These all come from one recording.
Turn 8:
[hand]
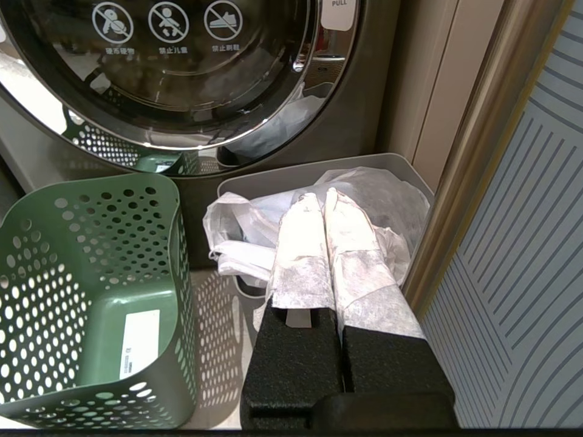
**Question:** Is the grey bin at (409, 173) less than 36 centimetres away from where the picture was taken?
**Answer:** No.

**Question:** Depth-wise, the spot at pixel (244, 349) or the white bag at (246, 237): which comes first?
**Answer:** The white bag at (246, 237).

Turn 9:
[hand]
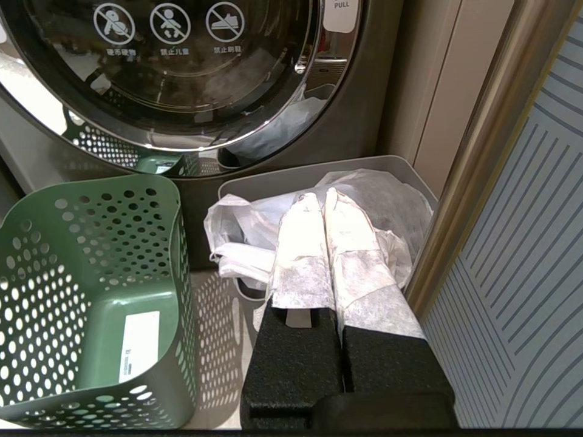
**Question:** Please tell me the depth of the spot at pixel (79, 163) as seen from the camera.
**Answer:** Approx. 67.1 centimetres.

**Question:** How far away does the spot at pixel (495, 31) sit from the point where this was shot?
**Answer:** Approx. 55.8 centimetres.

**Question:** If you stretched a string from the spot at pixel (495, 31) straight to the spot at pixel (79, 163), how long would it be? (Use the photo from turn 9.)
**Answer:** Approx. 69.0 centimetres.

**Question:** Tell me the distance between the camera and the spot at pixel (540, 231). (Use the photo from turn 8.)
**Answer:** Approx. 29.2 centimetres.

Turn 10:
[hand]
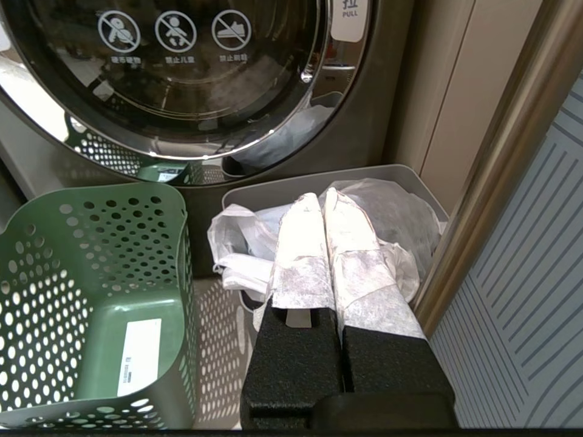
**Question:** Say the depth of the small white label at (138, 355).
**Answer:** Approx. 77.4 centimetres.

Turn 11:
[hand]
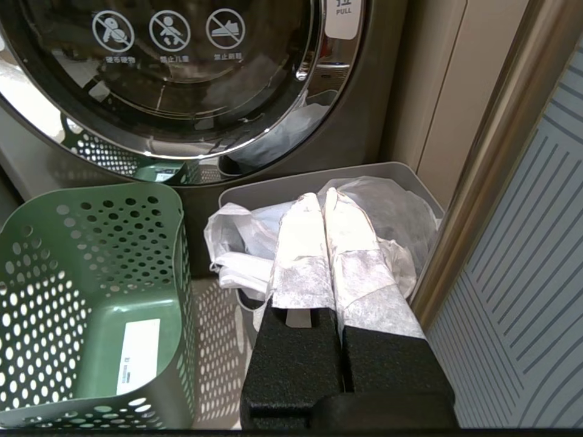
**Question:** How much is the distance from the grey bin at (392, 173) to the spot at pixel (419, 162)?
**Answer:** Approx. 5.3 centimetres.

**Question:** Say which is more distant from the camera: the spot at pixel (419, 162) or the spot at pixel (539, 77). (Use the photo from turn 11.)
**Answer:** The spot at pixel (419, 162).

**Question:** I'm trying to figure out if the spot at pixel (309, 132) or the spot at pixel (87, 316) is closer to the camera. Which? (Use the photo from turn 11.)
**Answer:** The spot at pixel (309, 132).

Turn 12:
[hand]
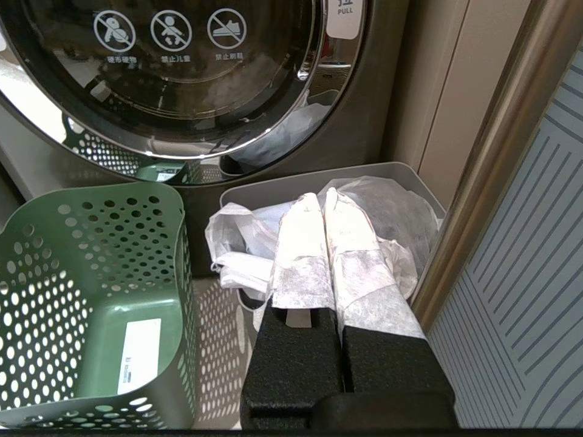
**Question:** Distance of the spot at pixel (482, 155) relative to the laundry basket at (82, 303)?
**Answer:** Approx. 78.3 centimetres.

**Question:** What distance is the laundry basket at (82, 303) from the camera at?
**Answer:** Approx. 78.7 centimetres.

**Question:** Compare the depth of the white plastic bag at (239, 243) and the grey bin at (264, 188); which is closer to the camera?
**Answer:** The white plastic bag.

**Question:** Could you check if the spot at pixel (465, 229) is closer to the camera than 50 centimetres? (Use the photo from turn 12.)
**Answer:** Yes.

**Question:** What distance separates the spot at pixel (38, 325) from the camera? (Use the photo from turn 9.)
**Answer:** Approx. 65.6 centimetres.

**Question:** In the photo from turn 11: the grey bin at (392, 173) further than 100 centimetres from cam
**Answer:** No.

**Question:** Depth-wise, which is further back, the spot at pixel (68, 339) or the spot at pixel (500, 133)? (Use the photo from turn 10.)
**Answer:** The spot at pixel (68, 339).

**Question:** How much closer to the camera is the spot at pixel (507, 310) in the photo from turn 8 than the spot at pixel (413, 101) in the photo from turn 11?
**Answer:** 31.8 centimetres.

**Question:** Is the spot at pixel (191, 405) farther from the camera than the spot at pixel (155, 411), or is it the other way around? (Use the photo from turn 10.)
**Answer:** The spot at pixel (191, 405).

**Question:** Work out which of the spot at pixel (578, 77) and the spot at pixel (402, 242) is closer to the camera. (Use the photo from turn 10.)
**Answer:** The spot at pixel (578, 77).

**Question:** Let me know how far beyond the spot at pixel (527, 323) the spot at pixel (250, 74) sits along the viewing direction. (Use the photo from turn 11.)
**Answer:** Approx. 26.7 centimetres.

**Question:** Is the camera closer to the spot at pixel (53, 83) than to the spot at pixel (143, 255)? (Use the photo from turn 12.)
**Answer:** Yes.

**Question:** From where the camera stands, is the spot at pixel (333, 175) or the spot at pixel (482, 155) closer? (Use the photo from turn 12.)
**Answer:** The spot at pixel (482, 155).

